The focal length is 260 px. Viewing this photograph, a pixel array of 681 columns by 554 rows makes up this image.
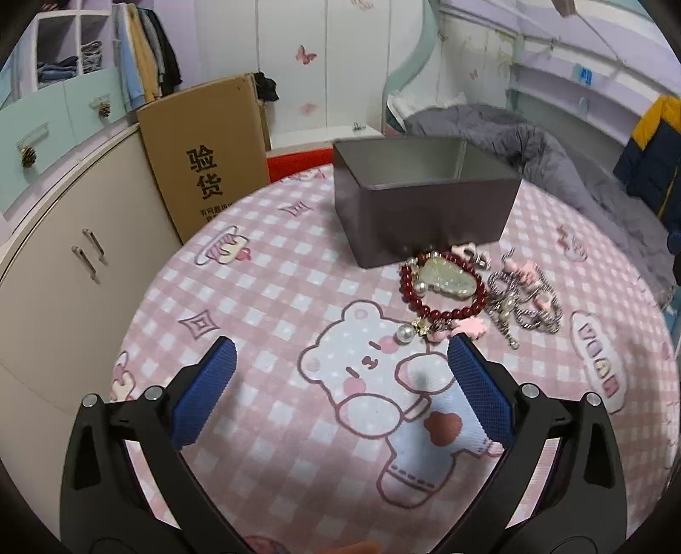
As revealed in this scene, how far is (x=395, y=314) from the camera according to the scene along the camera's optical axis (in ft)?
0.548

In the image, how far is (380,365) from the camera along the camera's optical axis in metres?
0.141

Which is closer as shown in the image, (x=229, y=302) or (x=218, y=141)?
(x=229, y=302)

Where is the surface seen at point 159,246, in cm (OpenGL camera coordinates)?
(-71.5, 6.7, -84.4)

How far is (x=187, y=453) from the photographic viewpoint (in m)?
0.097

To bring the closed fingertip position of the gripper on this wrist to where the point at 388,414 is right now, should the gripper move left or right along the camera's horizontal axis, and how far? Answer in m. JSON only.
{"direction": "right", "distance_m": 0.024}

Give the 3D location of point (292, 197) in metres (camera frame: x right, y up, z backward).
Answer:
(-0.053, 0.069, -0.270)

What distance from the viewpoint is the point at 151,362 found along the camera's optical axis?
0.135m

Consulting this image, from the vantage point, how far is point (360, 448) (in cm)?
10.7

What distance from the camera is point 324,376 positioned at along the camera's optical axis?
0.452 ft

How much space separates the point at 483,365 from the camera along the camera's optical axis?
0.081 m

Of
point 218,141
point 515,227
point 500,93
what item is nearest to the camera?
point 515,227

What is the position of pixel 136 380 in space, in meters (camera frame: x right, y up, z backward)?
(-0.140, -0.079, -0.124)

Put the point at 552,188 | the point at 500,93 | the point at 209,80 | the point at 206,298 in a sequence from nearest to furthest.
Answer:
the point at 206,298, the point at 552,188, the point at 209,80, the point at 500,93

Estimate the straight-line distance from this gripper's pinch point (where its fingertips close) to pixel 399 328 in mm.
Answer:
46

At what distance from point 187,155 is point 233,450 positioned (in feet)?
3.231

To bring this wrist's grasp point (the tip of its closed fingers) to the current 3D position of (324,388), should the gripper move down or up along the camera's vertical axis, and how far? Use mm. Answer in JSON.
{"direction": "down", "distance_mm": 34}

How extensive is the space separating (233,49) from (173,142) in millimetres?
818

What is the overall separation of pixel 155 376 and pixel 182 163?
93.3 centimetres

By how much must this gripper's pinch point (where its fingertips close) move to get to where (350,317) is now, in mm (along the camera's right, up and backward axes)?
(5, 0, -36)

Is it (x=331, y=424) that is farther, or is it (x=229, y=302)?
(x=229, y=302)

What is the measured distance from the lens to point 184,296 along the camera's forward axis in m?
0.177

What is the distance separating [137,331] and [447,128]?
145.0 centimetres

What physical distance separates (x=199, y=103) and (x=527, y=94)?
216.8 centimetres

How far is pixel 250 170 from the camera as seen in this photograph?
0.924 m

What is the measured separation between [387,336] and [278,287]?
84 millimetres

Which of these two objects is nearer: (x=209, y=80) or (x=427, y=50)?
(x=209, y=80)
